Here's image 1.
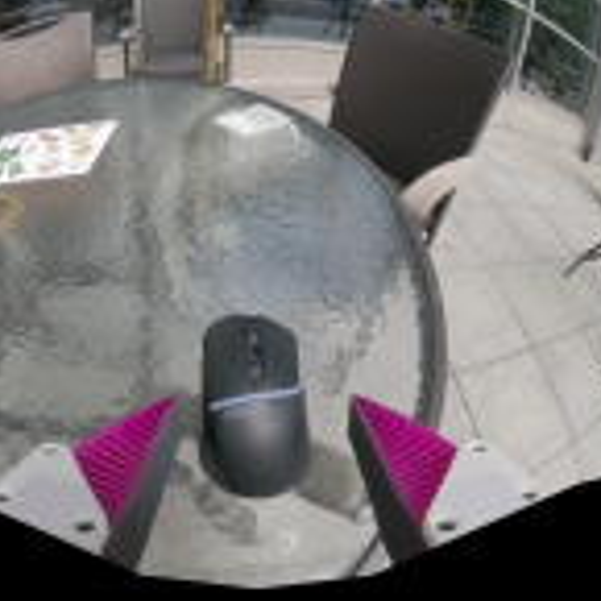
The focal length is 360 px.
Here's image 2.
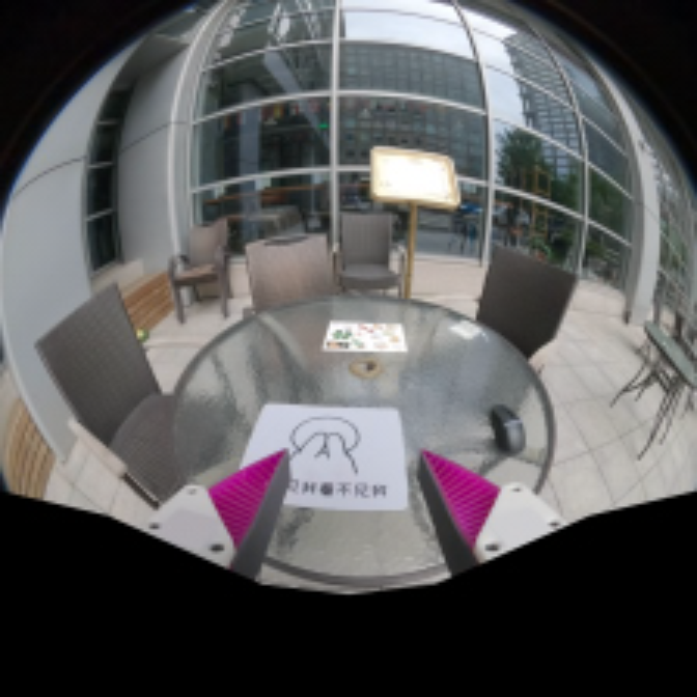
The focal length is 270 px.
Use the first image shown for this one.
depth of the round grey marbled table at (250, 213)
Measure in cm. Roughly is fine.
34
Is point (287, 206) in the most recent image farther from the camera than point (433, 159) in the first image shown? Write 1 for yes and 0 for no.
1
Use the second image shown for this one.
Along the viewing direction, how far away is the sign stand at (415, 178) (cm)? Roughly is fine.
109
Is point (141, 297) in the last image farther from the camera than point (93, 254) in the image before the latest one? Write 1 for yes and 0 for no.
1
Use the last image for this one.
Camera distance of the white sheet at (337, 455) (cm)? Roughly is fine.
42
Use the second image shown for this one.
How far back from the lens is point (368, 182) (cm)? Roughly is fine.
268
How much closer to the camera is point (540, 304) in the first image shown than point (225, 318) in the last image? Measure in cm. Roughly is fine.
117
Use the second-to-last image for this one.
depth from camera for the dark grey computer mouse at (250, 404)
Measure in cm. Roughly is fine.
18
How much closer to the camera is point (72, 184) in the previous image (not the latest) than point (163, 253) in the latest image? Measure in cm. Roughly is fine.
227
